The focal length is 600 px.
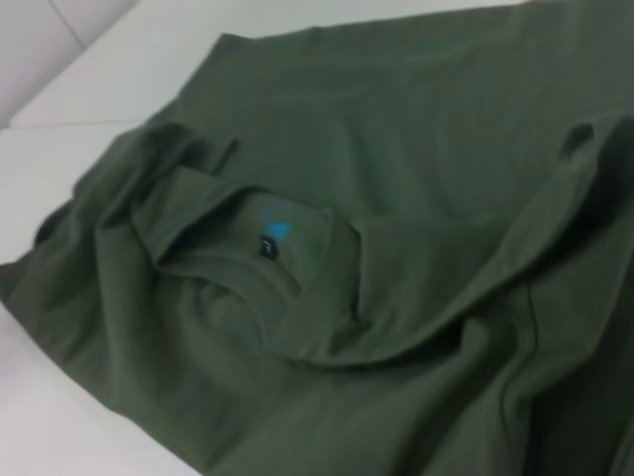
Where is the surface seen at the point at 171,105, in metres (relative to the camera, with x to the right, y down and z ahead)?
(-0.158, -0.142, 0.634)

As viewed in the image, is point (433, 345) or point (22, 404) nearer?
point (433, 345)

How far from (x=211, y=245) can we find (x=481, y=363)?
0.226m

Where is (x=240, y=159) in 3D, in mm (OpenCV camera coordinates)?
(-69, -68, 500)

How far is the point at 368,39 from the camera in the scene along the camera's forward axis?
56.3 centimetres

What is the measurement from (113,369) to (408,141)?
0.803 ft

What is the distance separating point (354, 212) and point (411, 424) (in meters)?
0.161

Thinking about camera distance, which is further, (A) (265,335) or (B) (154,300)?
(B) (154,300)

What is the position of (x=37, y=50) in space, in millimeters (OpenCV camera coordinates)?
(-426, -284, 904)

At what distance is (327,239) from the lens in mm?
381

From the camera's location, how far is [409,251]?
1.123 feet

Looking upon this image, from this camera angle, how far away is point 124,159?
544 millimetres

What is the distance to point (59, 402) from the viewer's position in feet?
1.264

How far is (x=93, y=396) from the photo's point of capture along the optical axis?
36.7 centimetres

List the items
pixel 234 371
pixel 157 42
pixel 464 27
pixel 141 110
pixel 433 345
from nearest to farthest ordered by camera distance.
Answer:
1. pixel 433 345
2. pixel 234 371
3. pixel 464 27
4. pixel 141 110
5. pixel 157 42

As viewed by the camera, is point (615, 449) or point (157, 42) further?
point (157, 42)

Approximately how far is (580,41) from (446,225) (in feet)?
0.627

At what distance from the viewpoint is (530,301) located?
28.0 centimetres

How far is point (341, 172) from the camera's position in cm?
42.7

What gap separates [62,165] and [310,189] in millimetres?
368

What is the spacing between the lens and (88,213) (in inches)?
21.02

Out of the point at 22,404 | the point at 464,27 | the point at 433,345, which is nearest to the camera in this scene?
the point at 433,345

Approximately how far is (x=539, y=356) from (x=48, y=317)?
322 mm
